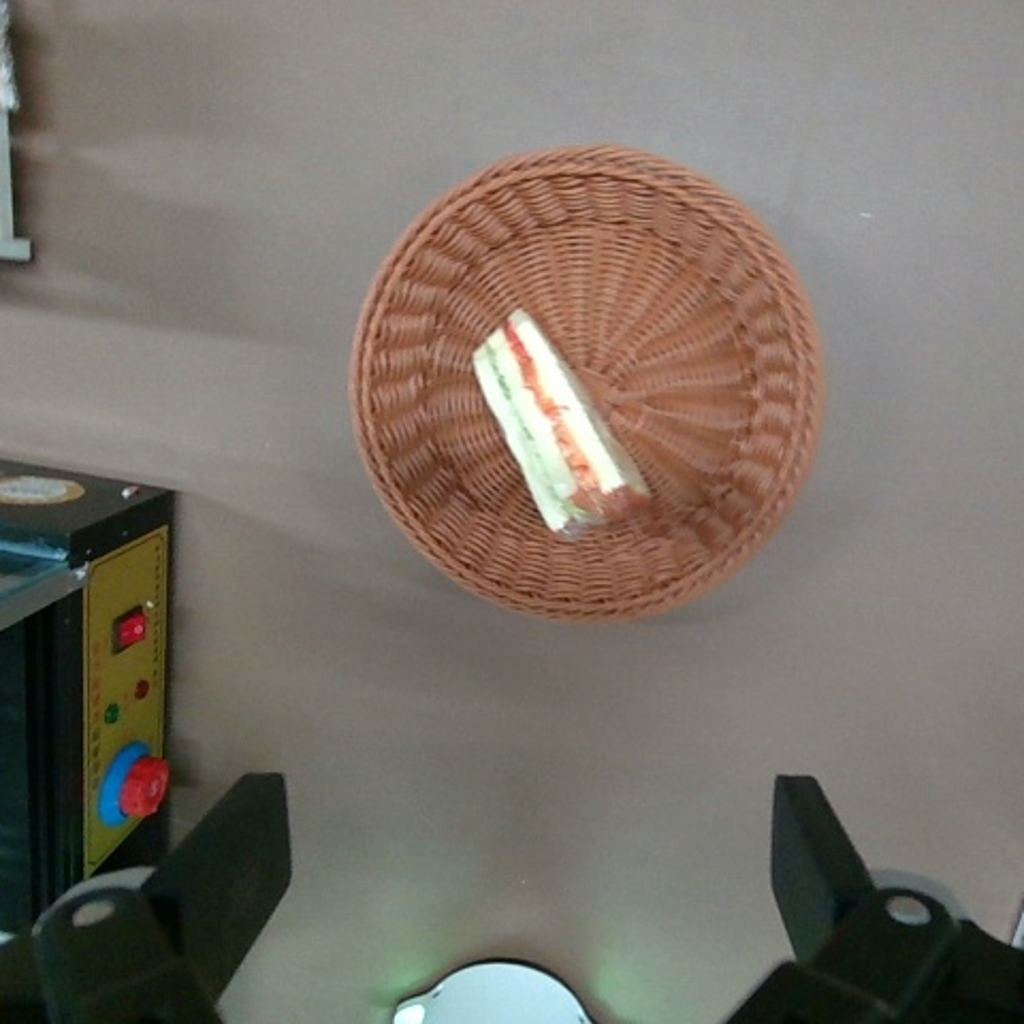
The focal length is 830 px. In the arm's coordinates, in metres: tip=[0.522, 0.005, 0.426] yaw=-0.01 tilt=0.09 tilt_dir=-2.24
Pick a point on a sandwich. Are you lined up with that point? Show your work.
Sandwich: pixel (549, 425)
Going straight down, the gripper lands at: (603, 488)
Gap right in the picture ≈ -0.033 m
Gap up in the picture ≈ 0.032 m
Picture right, in the arm's axes = (cos(yaw), sin(yaw)) = (cos(-0.01), sin(-0.01)) = (1.000, -0.010)
Picture up, in the arm's axes = (-sin(yaw), cos(yaw)) = (0.010, 1.000)
Move = gap right × picture right + gap up × picture up = -0.033 × (1.000, -0.010) + 0.032 × (0.010, 1.000) = (-0.033, 0.032) m
Target = tip + move = (0.522, 0.005) + (-0.033, 0.032) = (0.489, 0.037) m
Length of the move = √((-0.033)² + 0.032²) = 0.046 m
Lined up (within 0.02 m)? 0.046 ≥ 0.02, so no
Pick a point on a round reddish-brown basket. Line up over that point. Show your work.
Round reddish-brown basket: pixel (713, 353)
Going straight down, the gripper lands at: (603, 488)
Gap right in the picture ≈ 0.067 m
Gap up in the picture ≈ 0.070 m
Picture right, in the arm's axes = (cos(yaw), sin(yaw)) = (cos(-0.01), sin(-0.01)) = (1.000, -0.010)
Picture up, in the arm's axes = (-sin(yaw), cos(yaw)) = (0.010, 1.000)
Move = gap right × picture right + gap up × picture up = 0.067 × (1.000, -0.010) + 0.070 × (0.010, 1.000) = (0.068, 0.069) m
Target = tip + move = (0.522, 0.005) + (0.068, 0.069) = (0.590, 0.074) m
Length of the move = √(0.068² + 0.069²) = 0.097 m
Lined up to begin with (within 0.02 m)? 0.097 ≥ 0.02, so no
